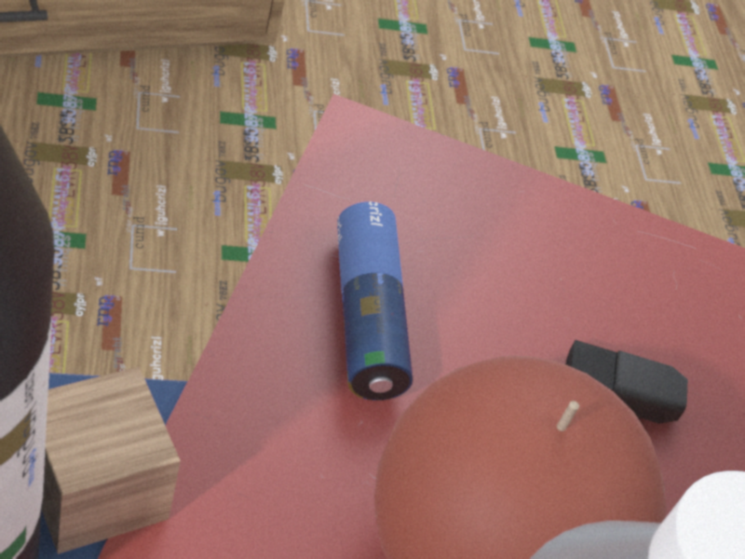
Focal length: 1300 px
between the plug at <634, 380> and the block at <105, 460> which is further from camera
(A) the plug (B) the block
A

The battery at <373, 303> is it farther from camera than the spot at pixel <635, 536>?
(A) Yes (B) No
A

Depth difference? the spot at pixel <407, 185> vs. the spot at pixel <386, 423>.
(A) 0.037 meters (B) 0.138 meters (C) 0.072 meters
C

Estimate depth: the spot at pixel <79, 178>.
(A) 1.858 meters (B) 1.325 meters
B

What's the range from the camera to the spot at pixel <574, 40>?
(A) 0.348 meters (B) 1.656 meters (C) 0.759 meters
B

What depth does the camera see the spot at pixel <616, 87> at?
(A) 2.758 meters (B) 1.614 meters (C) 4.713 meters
B

